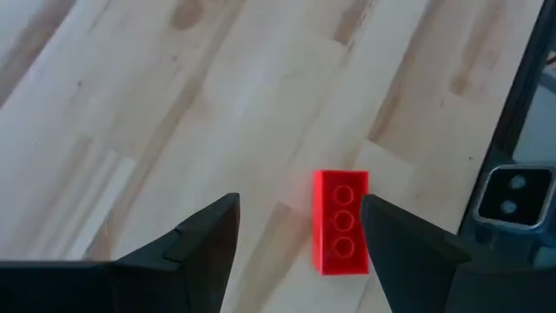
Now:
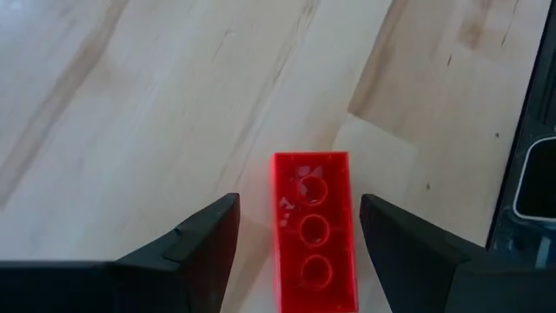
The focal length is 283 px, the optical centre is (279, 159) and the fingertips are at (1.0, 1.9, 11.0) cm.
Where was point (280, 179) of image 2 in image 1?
[322, 188]
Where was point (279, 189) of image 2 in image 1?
[325, 196]
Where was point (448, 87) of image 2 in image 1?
[439, 123]
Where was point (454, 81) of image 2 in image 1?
[443, 119]
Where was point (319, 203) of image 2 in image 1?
[348, 204]
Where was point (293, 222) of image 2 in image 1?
[330, 215]
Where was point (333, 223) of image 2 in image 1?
[356, 216]
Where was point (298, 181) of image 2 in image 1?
[334, 189]
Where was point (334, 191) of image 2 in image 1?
[358, 196]
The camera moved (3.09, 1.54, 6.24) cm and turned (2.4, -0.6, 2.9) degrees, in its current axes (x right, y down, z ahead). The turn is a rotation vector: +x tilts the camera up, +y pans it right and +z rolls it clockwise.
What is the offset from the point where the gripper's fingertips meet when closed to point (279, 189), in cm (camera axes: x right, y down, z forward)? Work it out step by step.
In image 1: (325, 196)
Lens distortion: small
With the camera's turn undone = (325, 196) rotated by (-2.4, 0.6, -2.9) degrees = (330, 206)
Disparity in x = 330 − 279 = 51 px
Pixels from centre = 330 − 279 = 51 px
Depth = (focal length × move right − pixels from centre × move ahead) / disparity = (283 × 3.09 − 51 × 6.24) / 51 = (874.47 − 318.24) / 51 = 556.23 / 51 = 10.9 cm
Right of the camera = (x − centre x) × depth / focal length = (279 − 279) × 10.9 / 283 = 0.0 cm
Down from the camera = (y − centre y) × depth / focal length = (189 − 159) × 10.9 / 283 = 1.2 cm
Offset = (right, down, depth) − fingertips = (0.0, 1.2, 10.9) − (1.0, 1.9, 11.0) = (-1.0, -0.7, -0.1) cm
Between the fingers? yes
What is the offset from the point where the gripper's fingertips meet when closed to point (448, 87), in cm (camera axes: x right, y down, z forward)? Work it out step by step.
In image 1: (439, 123)
Lens distortion: small
With the camera's turn undone = (439, 123) rotated by (-2.4, 0.6, -2.9) degrees = (440, 127)
Disparity in y = 127 − 87 = 40 px
Pixels from centre = 127 − 159 = -32 px
Depth = (focal length × move down − pixels from centre × move ahead) / disparity = (283 × 1.54 − (-32) × 6.24) / 40 = (435.82 − (-199.68)) / 40 = 635.5 / 40 = 15.9 cm
Right of the camera = (x − centre x) × depth / focal length = (448 − 279) × 15.9 / 283 = 9.5 cm
Down from the camera = (y − centre y) × depth / focal length = (87 − 159) × 15.9 / 283 = -4.0 cm
Offset = (right, down, depth) − fingertips = (9.5, -4.0, 15.9) − (1.0, 1.9, 11.0) = (8.5, -5.9, 4.9) cm
Between the fingers? no
